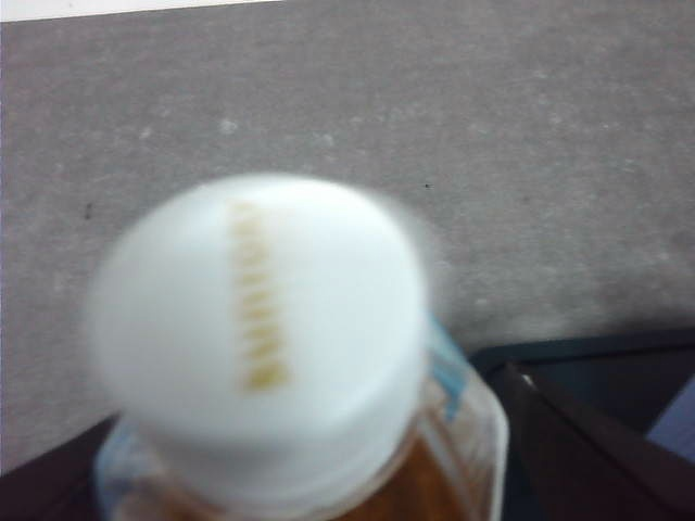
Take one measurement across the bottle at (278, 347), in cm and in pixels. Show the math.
Physical span ≈ 21.1 cm
Endpoints: (90, 347), (456, 347)
Span in the image = 456 − 90 = 366 px
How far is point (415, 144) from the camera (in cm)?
39.2
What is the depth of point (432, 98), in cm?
42.8
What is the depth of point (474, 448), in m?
0.120
